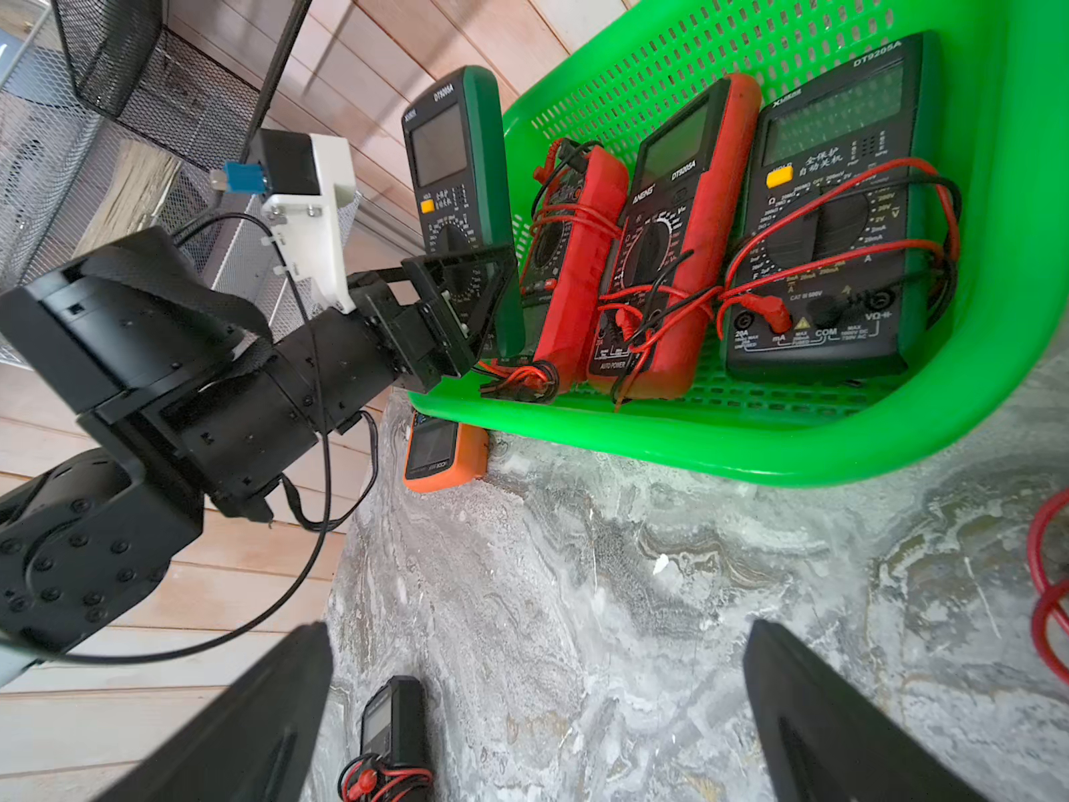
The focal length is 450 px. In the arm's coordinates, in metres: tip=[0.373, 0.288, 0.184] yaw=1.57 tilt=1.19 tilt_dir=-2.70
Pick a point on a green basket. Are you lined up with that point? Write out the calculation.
Green basket: pixel (1036, 279)
Where the gripper would land, going straight down: (830, 667)
Offset right in the image ≈ 0.103 m
Offset up in the image ≈ 0.077 m
Image right, in the arm's axes = (cos(yaw), sin(yaw)) = (cos(1.57), sin(1.57)) = (0.001, 1.000)
Image up, in the arm's axes = (-sin(yaw), cos(yaw)) = (-1.000, 0.001)
Move = offset right × image right + offset up × image up = 0.103 × (0.001, 1.000) + 0.077 × (-1.000, 0.001) = (-0.077, 0.103) m
Target = tip + move = (0.373, 0.288) + (-0.077, 0.103) = (0.296, 0.391) m
Distance to move = √((-0.077)² + 0.103²) = 0.129 m
Lined up (within 0.02 m)? 0.129 ≥ 0.02, so no
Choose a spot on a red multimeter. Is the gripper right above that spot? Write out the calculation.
Red multimeter: pixel (678, 229)
Where the gripper would land, going straight down: (830, 667)
Offset right in the image ≈ -0.001 m
Offset up in the image ≈ 0.211 m
Image right, in the arm's axes = (cos(yaw), sin(yaw)) = (cos(1.57), sin(1.57)) = (0.001, 1.000)
Image up, in the arm's axes = (-sin(yaw), cos(yaw)) = (-1.000, 0.001)
Move = offset right × image right + offset up × image up = -0.001 × (0.001, 1.000) + 0.211 × (-1.000, 0.001) = (-0.211, -0.001) m
Target = tip + move = (0.373, 0.288) + (-0.211, -0.001) = (0.162, 0.287) m
Distance to move = √((-0.211)² + (-0.001)²) = 0.211 m
Lined up (within 0.02 m)? 0.211 ≥ 0.02, so no
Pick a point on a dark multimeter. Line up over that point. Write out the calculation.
Dark multimeter: pixel (457, 159)
Where the gripper would land, going straight down: (830, 667)
Offset right in the image ≈ -0.064 m
Offset up in the image ≈ 0.225 m
Image right, in the arm's axes = (cos(yaw), sin(yaw)) = (cos(1.57), sin(1.57)) = (0.001, 1.000)
Image up, in the arm's axes = (-sin(yaw), cos(yaw)) = (-1.000, 0.001)
Move = offset right × image right + offset up × image up = -0.064 × (0.001, 1.000) + 0.225 × (-1.000, 0.001) = (-0.225, -0.064) m
Target = tip + move = (0.373, 0.288) + (-0.225, -0.064) = (0.148, 0.224) m
Distance to move = √((-0.225)² + (-0.064)²) = 0.234 m
Already lined up (within 0.02 m)? 0.234 ≥ 0.02, so no
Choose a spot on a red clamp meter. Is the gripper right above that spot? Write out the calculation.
Red clamp meter: pixel (570, 256)
Where the gripper would land, going straight down: (830, 667)
Offset right in the image ≈ -0.076 m
Offset up in the image ≈ 0.237 m
Image right, in the arm's axes = (cos(yaw), sin(yaw)) = (cos(1.57), sin(1.57)) = (0.001, 1.000)
Image up, in the arm's axes = (-sin(yaw), cos(yaw)) = (-1.000, 0.001)
Move = offset right × image right + offset up × image up = -0.076 × (0.001, 1.000) + 0.237 × (-1.000, 0.001) = (-0.237, -0.076) m
Target = tip + move = (0.373, 0.288) + (-0.237, -0.076) = (0.136, 0.212) m
Distance to move = √((-0.237)² + (-0.076)²) = 0.249 m
Lined up (within 0.02 m)? 0.249 ≥ 0.02, so no
